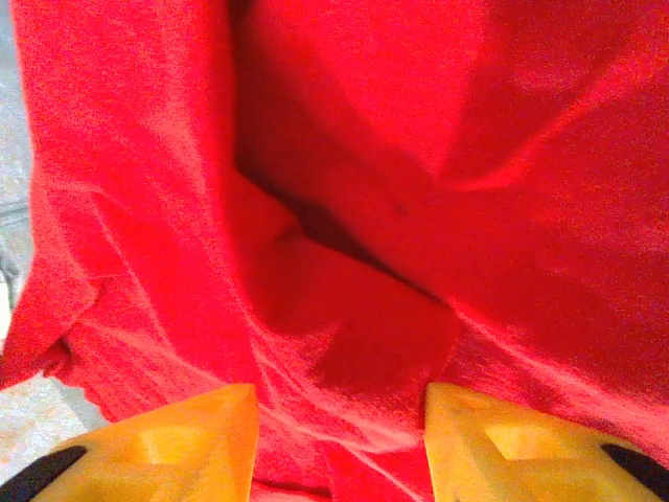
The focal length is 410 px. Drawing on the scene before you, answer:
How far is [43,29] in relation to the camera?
120 millimetres

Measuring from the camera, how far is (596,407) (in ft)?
0.269

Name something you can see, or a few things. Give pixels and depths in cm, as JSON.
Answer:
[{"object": "wrinkle", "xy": [314, 225], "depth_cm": 10.4}]

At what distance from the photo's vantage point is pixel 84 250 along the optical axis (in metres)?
0.169

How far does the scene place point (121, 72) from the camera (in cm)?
11.4

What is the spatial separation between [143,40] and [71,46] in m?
0.032

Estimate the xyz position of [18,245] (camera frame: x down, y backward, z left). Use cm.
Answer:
(-0.2, -35.1, 27.8)

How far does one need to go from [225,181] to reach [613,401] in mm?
93

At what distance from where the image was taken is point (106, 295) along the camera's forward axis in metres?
0.223

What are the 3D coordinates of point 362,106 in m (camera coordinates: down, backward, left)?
(-0.029, -0.083, -0.005)

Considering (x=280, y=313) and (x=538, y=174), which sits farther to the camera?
(x=280, y=313)

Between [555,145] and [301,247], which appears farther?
[301,247]

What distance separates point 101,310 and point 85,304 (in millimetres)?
11

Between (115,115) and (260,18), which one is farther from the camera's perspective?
(115,115)

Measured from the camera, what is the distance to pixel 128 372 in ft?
0.933

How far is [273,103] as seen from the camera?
3.70 inches

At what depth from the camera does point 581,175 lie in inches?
2.57

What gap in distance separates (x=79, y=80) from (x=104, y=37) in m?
0.021
